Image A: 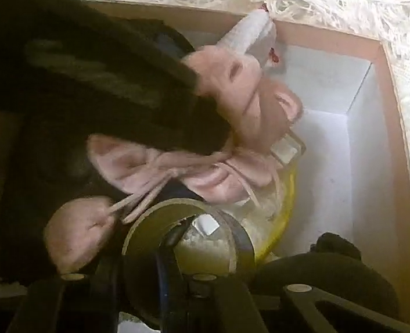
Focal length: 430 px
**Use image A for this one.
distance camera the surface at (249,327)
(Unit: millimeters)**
The camera is 74 millimeters from the surface at (249,327).

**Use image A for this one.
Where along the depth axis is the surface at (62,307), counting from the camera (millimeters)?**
Roughly 78 millimeters.

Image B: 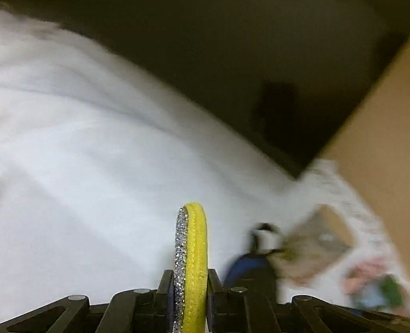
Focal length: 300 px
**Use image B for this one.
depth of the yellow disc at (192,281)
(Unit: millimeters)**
Around 109 millimeters.

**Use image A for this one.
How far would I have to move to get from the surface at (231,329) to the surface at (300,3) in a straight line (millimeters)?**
Looks like 206 millimeters.

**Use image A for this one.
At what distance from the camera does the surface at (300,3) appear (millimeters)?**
Its depth is about 231 millimeters.

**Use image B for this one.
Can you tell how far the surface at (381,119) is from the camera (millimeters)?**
Roughly 475 millimeters.

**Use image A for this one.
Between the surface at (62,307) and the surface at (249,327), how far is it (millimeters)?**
approx 36 millimeters

